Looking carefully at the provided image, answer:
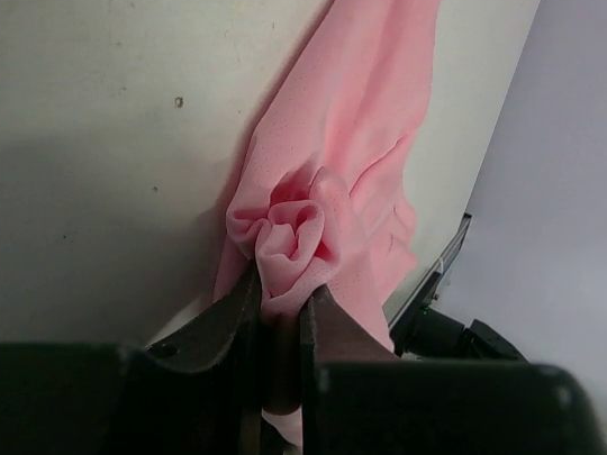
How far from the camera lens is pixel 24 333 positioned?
0.096m

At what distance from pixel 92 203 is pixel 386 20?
13.0cm

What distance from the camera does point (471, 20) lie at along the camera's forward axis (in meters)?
0.306

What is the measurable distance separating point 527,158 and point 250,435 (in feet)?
2.368

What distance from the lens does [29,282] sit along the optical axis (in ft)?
0.303

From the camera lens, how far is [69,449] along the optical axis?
0.104 feet

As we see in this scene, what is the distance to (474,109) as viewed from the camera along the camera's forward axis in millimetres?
441

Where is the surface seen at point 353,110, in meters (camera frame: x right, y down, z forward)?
(0.020, -0.047, 0.175)

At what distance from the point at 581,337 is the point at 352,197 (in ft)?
2.470

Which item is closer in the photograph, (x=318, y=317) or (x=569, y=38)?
(x=318, y=317)

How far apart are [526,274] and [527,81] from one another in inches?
12.94

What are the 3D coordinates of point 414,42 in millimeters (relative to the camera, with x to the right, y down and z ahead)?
(46, -77, 181)

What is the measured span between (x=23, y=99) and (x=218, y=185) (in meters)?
0.063

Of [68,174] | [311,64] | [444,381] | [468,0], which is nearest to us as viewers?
[444,381]

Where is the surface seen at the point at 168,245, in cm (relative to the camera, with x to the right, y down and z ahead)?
(-3.8, 0.5, 12.5)

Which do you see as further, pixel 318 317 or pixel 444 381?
pixel 318 317

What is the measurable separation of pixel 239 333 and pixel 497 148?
728 millimetres

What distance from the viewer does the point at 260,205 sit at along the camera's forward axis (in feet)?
0.468

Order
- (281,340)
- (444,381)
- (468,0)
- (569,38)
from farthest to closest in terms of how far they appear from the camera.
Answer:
1. (569,38)
2. (468,0)
3. (281,340)
4. (444,381)

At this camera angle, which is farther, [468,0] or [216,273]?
[468,0]

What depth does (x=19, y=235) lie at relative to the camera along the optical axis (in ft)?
0.283

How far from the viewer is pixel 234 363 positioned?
76 mm

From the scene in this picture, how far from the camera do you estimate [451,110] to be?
0.358m
